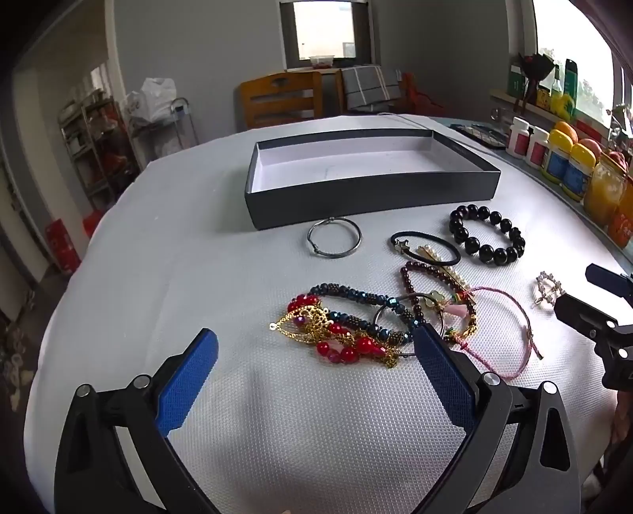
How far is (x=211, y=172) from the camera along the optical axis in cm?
36.6

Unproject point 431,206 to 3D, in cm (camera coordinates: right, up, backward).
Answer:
(12.4, 5.9, -23.9)

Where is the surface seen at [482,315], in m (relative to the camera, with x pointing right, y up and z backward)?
(0.118, -0.038, -0.141)

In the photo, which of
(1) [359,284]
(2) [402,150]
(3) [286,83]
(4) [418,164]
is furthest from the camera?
(3) [286,83]

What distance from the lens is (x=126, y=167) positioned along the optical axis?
5.664ft

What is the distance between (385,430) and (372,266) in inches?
4.70

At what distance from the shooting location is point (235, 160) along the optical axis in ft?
1.28

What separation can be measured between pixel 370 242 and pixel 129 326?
0.22 m

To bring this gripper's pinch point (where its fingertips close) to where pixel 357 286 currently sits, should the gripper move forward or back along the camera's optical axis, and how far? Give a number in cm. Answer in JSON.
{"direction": "forward", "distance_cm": 4.3}

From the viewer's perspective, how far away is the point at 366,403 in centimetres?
11.4

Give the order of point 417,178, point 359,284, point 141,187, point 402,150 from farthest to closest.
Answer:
1. point 141,187
2. point 402,150
3. point 417,178
4. point 359,284

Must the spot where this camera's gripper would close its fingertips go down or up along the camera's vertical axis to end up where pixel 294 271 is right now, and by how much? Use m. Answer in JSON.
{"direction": "up", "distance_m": 0.027}

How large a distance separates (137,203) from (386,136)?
430 millimetres

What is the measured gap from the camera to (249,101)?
1010 millimetres

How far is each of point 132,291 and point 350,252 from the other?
20.9 cm

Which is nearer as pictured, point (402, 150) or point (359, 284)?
point (359, 284)

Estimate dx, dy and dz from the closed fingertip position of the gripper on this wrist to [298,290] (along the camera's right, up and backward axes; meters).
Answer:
(-0.013, 0.014, -0.045)

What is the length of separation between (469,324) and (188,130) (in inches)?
53.36

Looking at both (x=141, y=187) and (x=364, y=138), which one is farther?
(x=141, y=187)

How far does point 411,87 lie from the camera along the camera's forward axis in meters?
0.94

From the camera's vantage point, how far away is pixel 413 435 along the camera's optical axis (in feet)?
0.32

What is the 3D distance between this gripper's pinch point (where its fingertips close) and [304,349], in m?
0.02

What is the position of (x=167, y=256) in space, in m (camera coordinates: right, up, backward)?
(-0.154, 0.006, -0.218)

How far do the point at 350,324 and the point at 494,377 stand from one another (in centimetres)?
9.6

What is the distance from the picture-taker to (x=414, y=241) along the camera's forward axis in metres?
0.20

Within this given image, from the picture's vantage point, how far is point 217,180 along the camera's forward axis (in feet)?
1.10

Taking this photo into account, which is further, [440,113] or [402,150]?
[440,113]
